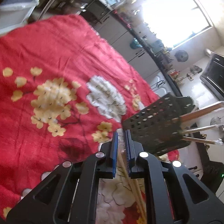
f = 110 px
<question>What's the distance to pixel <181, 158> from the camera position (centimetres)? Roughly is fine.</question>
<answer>about 56 cm</answer>
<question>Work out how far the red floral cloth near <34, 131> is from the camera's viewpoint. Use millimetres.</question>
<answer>about 98 mm</answer>
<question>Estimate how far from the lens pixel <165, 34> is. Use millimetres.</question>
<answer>about 1587 mm</answer>
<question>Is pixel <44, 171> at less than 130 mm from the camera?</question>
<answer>yes</answer>
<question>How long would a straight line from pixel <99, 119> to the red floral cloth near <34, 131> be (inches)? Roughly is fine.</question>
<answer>about 4 in</answer>
